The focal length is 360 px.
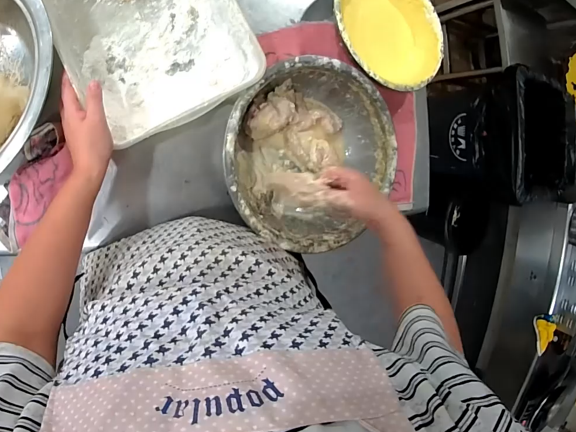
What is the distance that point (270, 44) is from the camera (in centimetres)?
54.9

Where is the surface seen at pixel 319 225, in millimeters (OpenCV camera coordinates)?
(53, 17, 595)

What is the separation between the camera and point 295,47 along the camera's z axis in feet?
1.87

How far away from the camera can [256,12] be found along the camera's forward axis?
54.0 centimetres

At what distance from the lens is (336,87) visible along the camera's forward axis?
0.56 metres

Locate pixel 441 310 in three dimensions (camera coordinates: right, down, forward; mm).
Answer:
(202, 125, 426)

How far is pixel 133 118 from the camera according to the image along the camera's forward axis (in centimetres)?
47.6

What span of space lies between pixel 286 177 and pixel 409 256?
212 millimetres

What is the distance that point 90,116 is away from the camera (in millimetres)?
362

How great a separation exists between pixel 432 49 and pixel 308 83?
0.27m

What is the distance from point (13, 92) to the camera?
1.237 ft

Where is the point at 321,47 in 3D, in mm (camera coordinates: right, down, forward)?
(70, -293, 588)

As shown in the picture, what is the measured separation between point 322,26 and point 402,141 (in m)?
0.27

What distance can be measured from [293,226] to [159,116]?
10.67 inches

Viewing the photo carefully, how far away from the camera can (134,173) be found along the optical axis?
1.698 feet

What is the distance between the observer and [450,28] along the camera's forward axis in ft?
4.71

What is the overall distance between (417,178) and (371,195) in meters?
0.29
